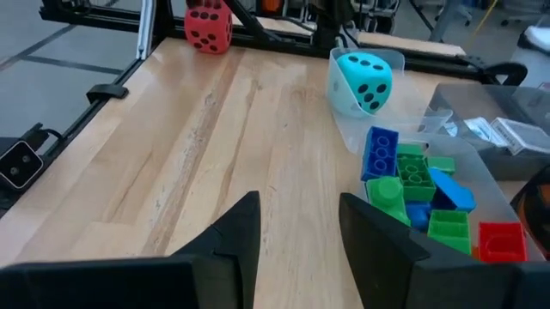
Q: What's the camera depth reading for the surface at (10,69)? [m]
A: 1.88 m
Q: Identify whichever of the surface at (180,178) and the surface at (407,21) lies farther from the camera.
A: the surface at (407,21)
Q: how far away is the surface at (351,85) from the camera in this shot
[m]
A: 0.43 m
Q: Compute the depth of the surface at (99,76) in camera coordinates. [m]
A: 1.92 m
